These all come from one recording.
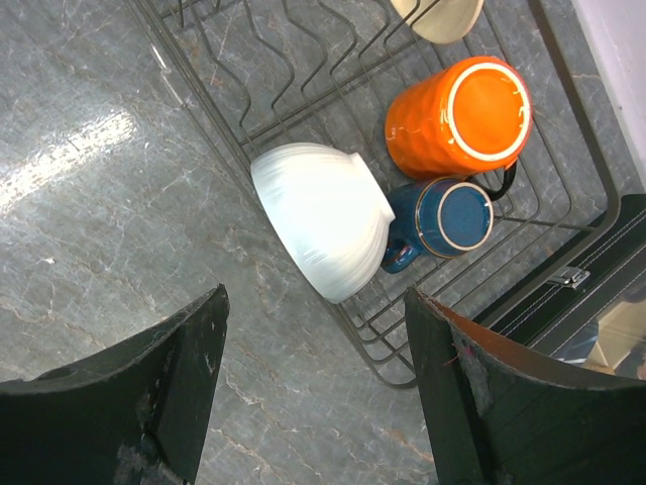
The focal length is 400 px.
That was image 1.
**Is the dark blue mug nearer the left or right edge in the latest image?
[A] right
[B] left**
[A]

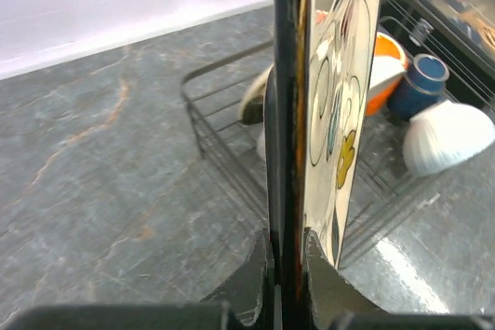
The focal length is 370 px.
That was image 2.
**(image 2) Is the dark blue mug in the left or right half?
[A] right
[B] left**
[A]

